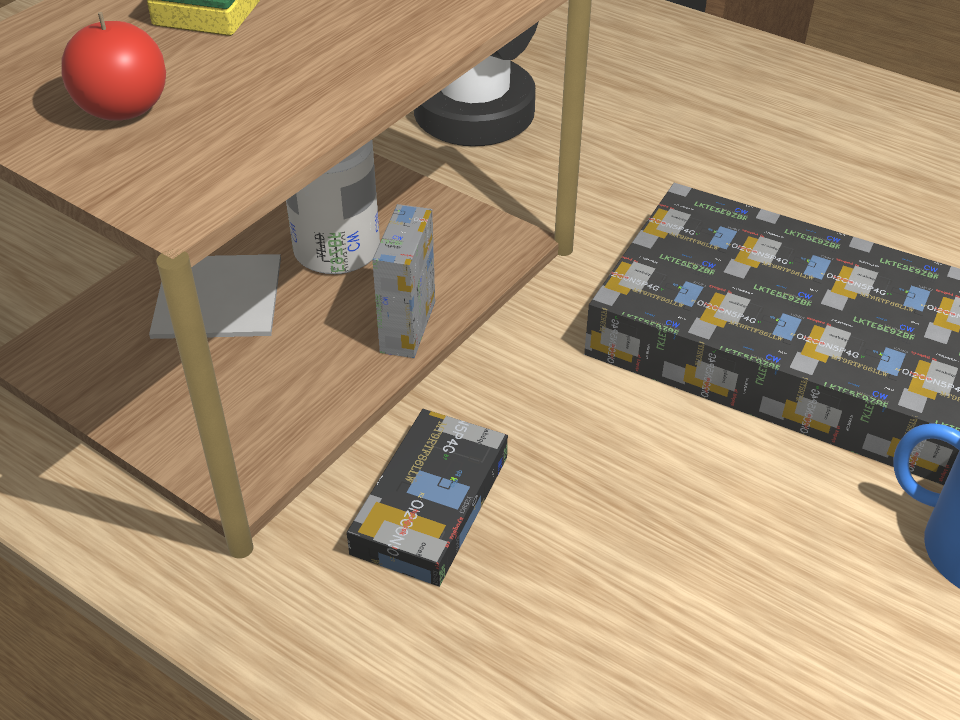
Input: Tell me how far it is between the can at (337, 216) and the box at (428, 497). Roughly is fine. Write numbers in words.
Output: twenty-six centimetres
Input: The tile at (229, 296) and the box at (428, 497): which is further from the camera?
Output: the tile
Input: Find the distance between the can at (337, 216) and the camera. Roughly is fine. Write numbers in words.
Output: ninety-four centimetres
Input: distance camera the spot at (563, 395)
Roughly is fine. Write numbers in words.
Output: ninety centimetres
